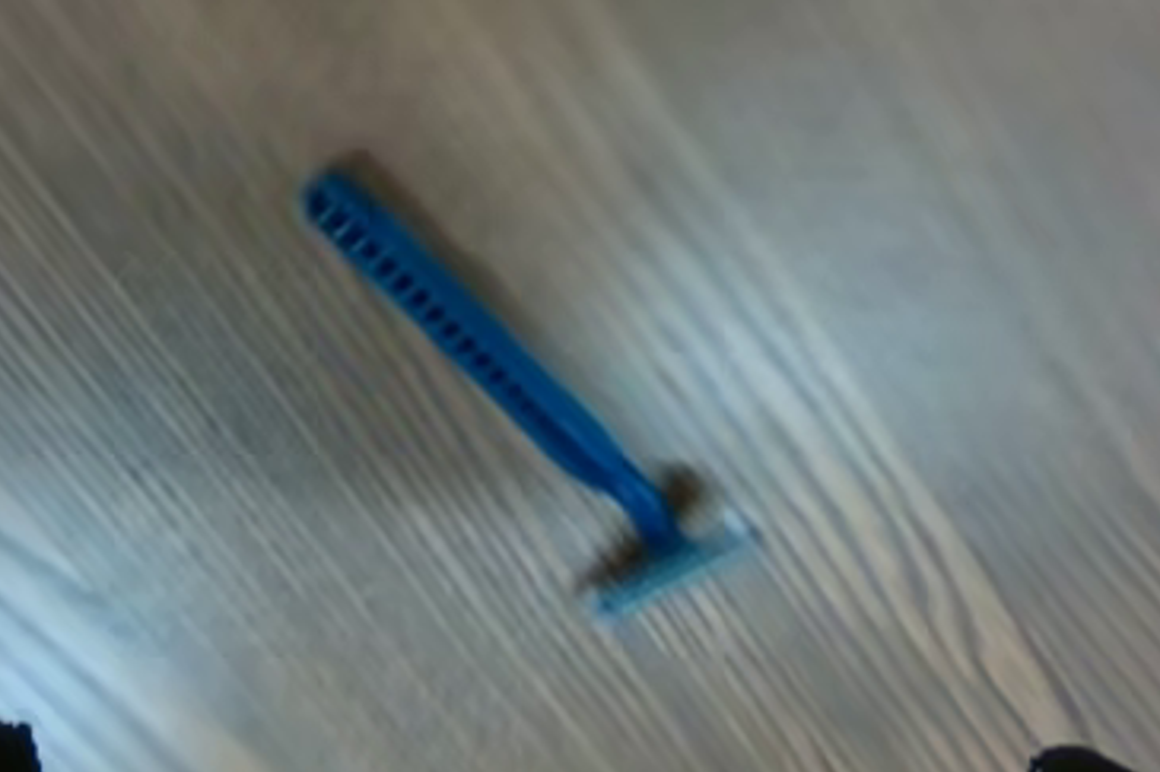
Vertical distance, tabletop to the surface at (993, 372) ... 0.000 m.
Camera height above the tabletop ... 0.215 m.
